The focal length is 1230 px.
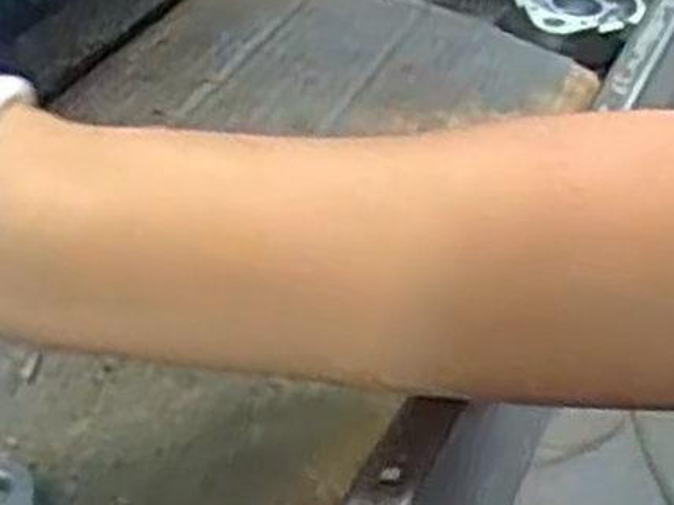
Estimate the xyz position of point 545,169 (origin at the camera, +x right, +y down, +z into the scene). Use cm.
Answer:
(5.4, -2.2, 31.9)

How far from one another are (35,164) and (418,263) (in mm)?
95

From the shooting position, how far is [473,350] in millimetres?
326

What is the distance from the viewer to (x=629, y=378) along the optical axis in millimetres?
336

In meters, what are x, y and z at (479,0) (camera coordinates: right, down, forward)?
(0.075, -0.133, 0.646)

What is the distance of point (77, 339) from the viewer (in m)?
0.297

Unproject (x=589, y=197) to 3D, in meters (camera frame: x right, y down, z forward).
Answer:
(0.065, -0.014, 0.316)

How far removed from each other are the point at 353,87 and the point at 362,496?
226 millimetres

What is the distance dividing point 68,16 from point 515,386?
28.1cm

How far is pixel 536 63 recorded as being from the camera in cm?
54.9

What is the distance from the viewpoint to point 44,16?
51.3 centimetres

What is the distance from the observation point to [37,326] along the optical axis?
0.292 m

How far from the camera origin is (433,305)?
12.38 inches

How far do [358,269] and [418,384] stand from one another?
4.3 centimetres

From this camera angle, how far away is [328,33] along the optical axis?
1.786ft

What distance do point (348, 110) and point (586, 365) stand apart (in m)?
0.204

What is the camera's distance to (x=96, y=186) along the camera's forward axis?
279mm

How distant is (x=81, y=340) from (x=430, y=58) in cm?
28.2
